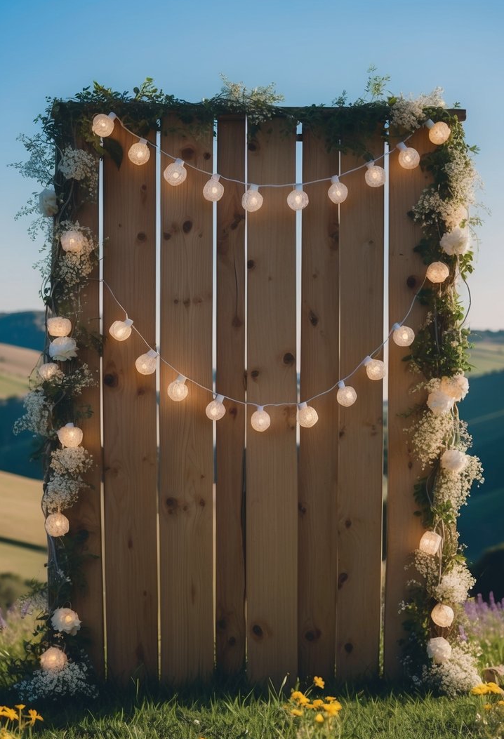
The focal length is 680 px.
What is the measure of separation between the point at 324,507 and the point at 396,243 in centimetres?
118

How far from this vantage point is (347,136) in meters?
2.91

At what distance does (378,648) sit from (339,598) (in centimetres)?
28

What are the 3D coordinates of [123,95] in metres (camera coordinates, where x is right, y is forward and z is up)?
(-0.55, 2.88, 1.16)

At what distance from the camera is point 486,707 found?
2390 mm

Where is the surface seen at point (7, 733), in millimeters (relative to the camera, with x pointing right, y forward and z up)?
(-776, 2143, -1156)

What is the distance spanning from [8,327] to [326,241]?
271cm

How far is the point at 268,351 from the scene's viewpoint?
2890mm

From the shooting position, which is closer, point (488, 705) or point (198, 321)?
point (488, 705)

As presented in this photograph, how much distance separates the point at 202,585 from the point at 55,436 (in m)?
0.89

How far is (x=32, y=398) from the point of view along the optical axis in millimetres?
2835

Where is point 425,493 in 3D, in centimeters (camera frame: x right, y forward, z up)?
(74, 292, -53)

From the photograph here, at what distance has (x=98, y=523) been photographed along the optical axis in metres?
2.91

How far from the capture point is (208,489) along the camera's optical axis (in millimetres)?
2890

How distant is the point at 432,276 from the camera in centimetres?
286

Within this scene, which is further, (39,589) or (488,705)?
(39,589)

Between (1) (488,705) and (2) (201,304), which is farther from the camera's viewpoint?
(2) (201,304)

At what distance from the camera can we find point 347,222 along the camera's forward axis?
292cm

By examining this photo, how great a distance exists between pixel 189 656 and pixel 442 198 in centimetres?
224

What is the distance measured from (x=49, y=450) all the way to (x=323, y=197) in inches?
62.6

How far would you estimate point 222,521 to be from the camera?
9.62 ft
